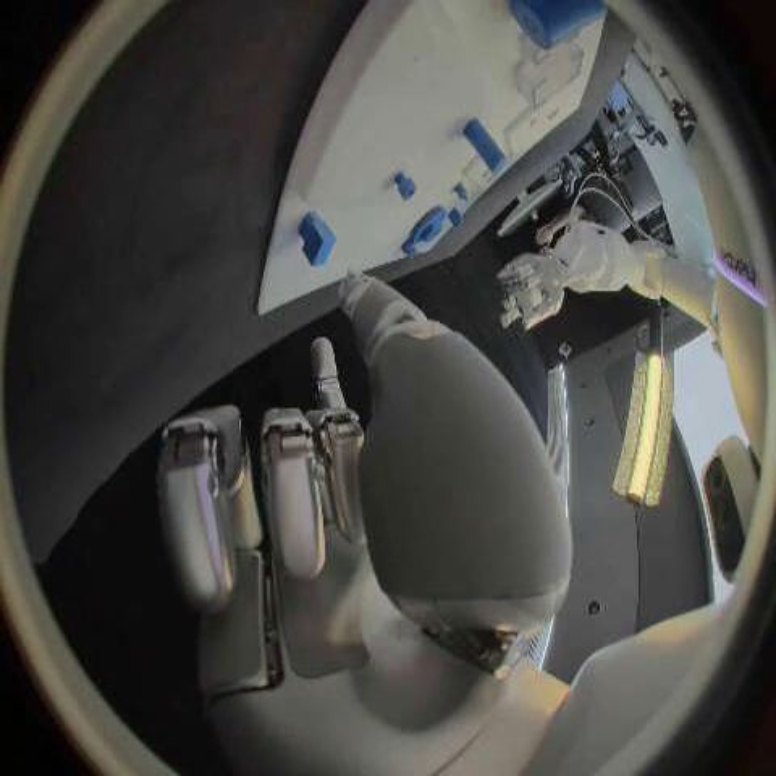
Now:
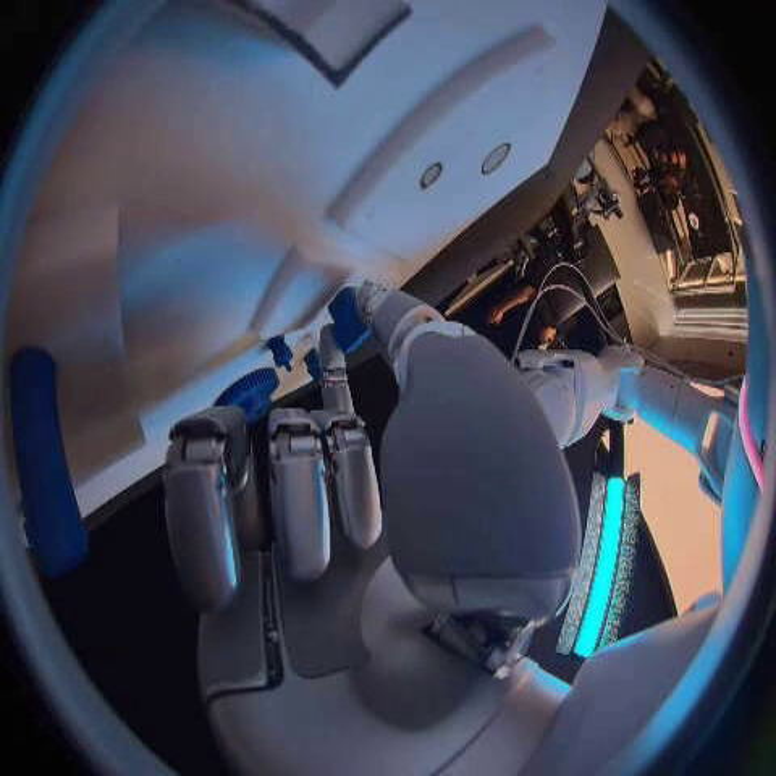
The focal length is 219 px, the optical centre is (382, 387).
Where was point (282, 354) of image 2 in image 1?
[463, 193]
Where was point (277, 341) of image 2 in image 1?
[460, 186]
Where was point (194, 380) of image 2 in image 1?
[433, 190]
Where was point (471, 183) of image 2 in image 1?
[542, 125]
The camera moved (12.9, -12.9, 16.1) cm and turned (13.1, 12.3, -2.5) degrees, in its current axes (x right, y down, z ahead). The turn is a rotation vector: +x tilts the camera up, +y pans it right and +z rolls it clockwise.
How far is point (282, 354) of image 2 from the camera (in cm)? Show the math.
Match in image 1: (463, 193)
Lens distortion: too large to triangulate
Depth ~ 14.1 cm
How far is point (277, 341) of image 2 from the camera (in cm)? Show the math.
Match in image 1: (460, 186)
Lens distortion: too large to triangulate
Depth ~ 13.9 cm
